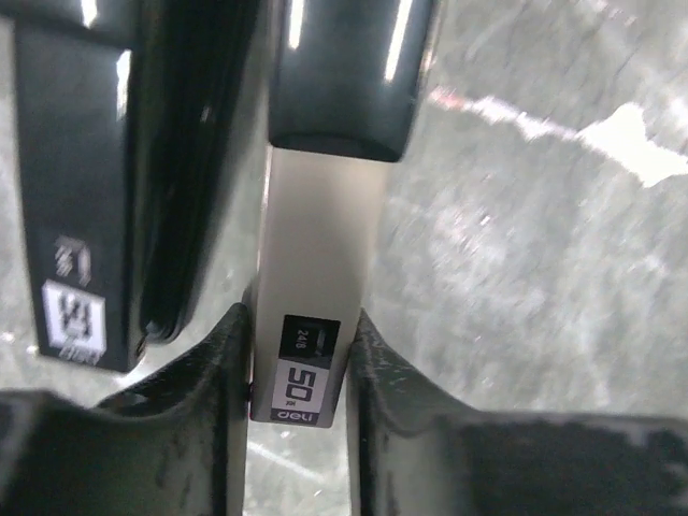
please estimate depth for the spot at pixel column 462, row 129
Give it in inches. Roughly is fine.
It's 6 inches away.
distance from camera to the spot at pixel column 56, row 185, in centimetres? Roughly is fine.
It's 9 centimetres away.
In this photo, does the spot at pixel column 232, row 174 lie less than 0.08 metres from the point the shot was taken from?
No
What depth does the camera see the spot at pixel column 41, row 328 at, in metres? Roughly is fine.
I'd say 0.11 metres.
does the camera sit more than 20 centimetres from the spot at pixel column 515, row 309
No
